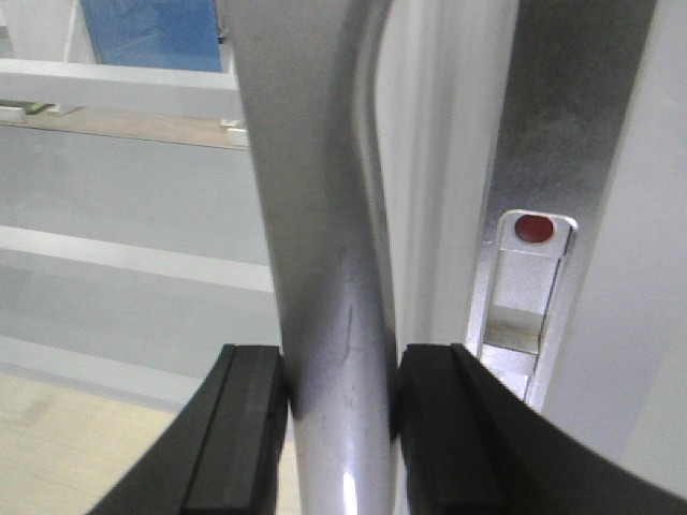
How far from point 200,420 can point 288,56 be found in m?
0.056

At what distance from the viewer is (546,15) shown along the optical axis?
0.169 meters

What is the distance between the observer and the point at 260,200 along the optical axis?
3.35 inches

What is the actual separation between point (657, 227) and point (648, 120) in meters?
0.039

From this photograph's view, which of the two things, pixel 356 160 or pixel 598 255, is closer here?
pixel 356 160

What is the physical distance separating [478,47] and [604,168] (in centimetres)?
6.3

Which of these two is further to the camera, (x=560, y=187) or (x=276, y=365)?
(x=560, y=187)

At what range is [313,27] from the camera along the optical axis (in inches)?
2.74

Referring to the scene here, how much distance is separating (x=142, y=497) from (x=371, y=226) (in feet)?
0.165

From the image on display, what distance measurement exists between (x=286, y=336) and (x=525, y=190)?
0.452ft

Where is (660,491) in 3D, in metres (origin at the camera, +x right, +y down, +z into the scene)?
(0.037, 0.029, 0.063)

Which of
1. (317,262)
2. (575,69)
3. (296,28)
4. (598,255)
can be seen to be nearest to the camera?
(296,28)

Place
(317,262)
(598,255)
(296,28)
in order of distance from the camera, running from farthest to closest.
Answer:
(598,255)
(317,262)
(296,28)

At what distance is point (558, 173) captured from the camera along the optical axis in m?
0.198

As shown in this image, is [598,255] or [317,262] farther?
[598,255]

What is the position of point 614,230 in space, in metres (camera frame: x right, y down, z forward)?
(0.102, -0.004, 0.201)

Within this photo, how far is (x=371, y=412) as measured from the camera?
101 millimetres

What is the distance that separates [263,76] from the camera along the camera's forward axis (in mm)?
75

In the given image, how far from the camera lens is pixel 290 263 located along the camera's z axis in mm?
91

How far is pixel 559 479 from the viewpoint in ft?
0.213

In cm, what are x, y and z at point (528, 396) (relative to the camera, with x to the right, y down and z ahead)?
(8.5, 7.1, 24.5)

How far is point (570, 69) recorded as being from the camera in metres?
0.178

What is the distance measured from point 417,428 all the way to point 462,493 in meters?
0.019
